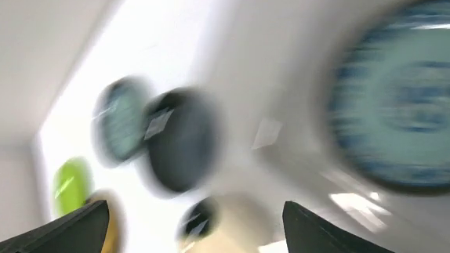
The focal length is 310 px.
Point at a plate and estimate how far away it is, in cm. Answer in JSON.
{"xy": [390, 105], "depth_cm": 24.9}
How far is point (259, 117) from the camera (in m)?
0.352
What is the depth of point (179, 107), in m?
0.446
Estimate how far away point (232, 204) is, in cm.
37.9
